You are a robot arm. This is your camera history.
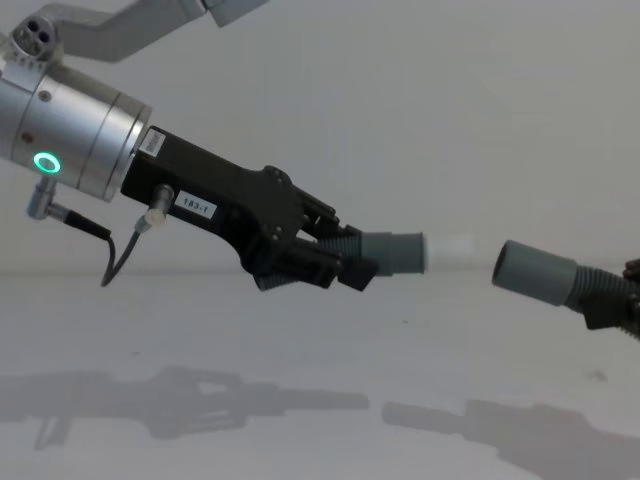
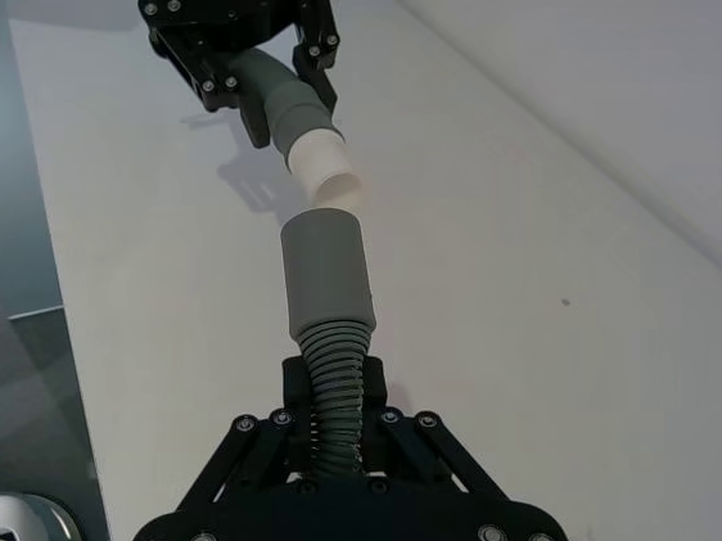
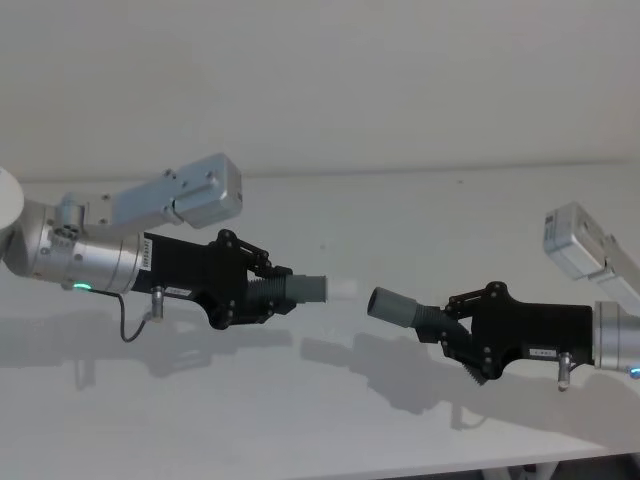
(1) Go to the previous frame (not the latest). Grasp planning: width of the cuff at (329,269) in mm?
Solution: 27
